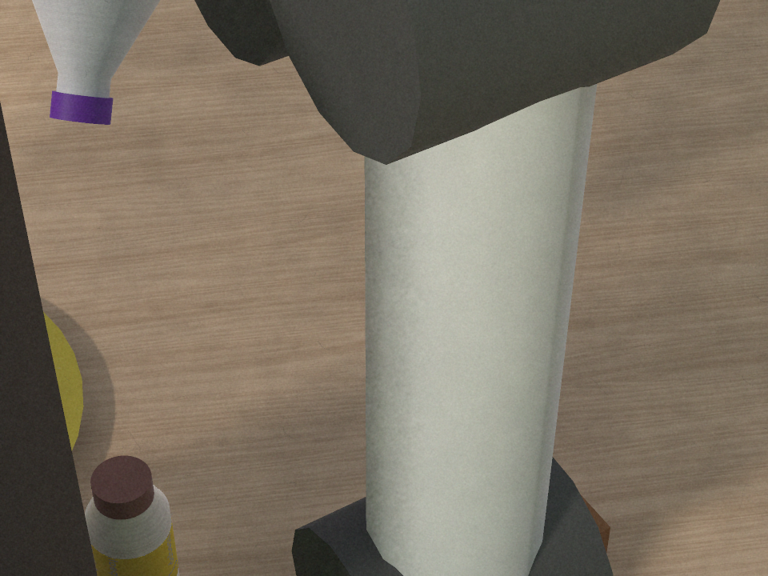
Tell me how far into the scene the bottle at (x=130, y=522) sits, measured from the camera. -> Looks like 83.2 cm.
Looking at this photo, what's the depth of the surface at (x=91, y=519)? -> It's about 84.1 cm away.
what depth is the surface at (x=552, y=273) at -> 56.9 cm from the camera.
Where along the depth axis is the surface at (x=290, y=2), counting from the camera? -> It's roughly 51.8 cm from the lens.
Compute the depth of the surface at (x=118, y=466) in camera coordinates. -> 83.8 cm from the camera.
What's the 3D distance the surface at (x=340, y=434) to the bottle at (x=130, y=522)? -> Roughly 17.3 cm in a straight line.
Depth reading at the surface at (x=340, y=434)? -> That's 97.0 cm.
